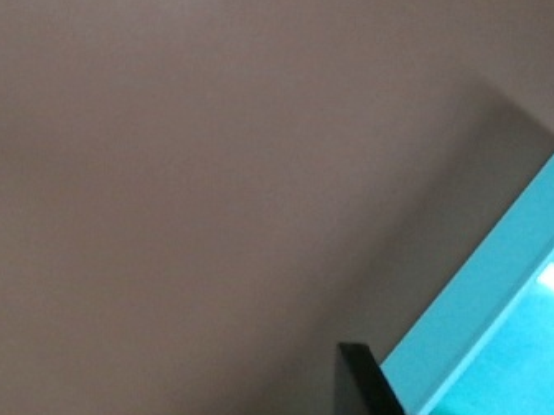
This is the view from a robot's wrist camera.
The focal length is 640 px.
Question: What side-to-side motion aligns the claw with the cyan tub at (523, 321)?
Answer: right 22.0 cm

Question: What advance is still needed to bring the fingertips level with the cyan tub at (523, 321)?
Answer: 22.5 cm

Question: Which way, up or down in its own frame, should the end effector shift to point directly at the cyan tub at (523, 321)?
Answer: down

